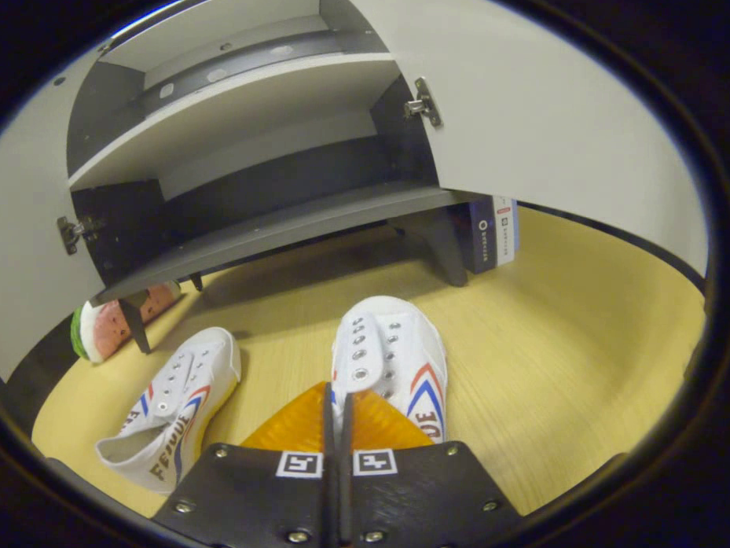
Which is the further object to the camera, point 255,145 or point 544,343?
point 255,145

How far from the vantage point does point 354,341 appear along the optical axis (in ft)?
0.516

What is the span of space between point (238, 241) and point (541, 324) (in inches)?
11.74

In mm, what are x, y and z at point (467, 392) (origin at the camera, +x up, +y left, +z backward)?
(-93, -74, -148)

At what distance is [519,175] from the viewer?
125 millimetres

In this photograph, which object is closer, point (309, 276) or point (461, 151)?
point (461, 151)

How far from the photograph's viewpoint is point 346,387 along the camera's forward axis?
0.120 m

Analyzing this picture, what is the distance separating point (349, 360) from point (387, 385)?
0.029 meters

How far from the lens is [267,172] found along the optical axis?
1.395 feet

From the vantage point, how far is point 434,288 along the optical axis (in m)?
0.282

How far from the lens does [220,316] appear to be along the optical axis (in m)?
0.327

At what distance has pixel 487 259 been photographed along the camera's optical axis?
0.938ft

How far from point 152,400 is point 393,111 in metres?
0.472

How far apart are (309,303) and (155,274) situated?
0.629 feet

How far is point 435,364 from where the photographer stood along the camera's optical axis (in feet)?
0.476

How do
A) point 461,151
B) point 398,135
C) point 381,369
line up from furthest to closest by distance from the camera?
point 398,135, point 461,151, point 381,369

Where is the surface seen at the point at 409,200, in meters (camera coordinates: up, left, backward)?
(0.074, -0.040, -0.213)

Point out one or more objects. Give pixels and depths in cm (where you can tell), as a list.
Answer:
- counter (563, 368)
- shoe cabinet (240, 116): 24.7 cm
